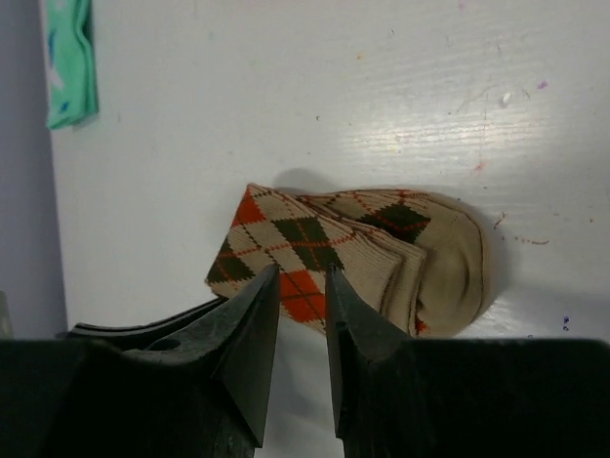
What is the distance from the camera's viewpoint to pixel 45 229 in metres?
0.598

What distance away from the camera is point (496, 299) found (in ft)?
0.593

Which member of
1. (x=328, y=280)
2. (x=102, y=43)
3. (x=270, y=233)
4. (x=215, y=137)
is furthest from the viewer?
(x=102, y=43)

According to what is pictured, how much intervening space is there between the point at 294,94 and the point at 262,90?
3.2 centimetres

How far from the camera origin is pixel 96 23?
431 millimetres

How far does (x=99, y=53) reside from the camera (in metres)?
0.433

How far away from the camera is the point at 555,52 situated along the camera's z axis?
0.510 feet

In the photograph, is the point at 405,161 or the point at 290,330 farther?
the point at 290,330

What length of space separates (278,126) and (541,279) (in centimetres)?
18.1

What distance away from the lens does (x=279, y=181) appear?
26.8 cm

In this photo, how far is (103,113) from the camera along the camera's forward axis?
0.439 metres

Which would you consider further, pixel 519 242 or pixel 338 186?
pixel 338 186

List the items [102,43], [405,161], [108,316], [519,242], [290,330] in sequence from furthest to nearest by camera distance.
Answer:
[108,316] > [102,43] > [290,330] > [405,161] > [519,242]

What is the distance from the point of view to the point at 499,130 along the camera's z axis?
0.173 metres

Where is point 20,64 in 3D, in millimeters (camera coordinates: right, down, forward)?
(-412, -237, 559)

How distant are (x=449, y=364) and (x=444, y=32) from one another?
19.4 cm

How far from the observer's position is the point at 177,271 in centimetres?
37.0

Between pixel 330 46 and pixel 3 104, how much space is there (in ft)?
1.808

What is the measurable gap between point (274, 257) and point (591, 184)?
0.530 feet

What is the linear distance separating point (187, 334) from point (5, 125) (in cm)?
64.0

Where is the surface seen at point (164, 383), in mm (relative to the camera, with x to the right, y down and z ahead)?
(-17, 19, 47)

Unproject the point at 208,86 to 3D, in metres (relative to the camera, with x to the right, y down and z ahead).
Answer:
(-0.078, -0.115, 0.310)

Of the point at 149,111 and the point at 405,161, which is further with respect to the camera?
the point at 149,111
